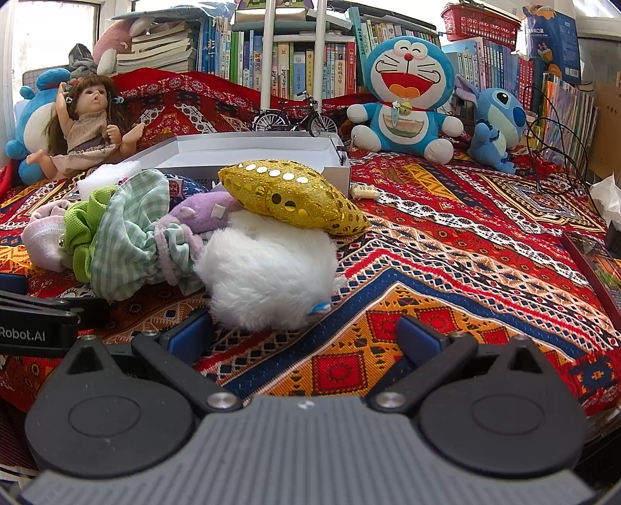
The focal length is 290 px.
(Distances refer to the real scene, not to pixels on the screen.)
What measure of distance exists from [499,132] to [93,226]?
65.1cm

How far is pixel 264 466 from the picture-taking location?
0.04 meters

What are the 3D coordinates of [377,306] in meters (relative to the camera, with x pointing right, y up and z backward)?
(0.042, -0.035, -0.168)

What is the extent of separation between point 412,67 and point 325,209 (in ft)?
1.40

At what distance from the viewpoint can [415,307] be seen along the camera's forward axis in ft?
0.54

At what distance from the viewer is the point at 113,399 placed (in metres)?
0.05

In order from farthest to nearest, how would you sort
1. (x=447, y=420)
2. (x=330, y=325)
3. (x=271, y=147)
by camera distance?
(x=271, y=147), (x=330, y=325), (x=447, y=420)

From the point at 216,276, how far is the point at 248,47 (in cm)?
59.8

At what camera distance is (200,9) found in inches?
15.86

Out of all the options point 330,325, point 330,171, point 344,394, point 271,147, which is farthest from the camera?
point 271,147

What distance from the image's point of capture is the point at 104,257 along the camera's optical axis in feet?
0.41

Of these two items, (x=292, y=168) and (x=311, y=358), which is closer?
(x=311, y=358)

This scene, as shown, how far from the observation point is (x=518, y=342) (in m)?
0.07

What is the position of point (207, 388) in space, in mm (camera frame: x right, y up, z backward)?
(-24, -33, -60)

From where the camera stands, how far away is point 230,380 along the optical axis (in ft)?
0.40

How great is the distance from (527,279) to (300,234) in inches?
7.57

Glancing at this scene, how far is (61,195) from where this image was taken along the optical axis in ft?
1.07

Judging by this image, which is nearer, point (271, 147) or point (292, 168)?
point (292, 168)

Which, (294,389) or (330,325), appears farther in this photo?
(330,325)

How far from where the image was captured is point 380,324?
0.509ft

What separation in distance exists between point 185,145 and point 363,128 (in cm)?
33.4

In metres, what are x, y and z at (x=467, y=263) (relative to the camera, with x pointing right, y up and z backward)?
(0.129, -0.013, -0.207)

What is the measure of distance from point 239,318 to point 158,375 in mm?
60
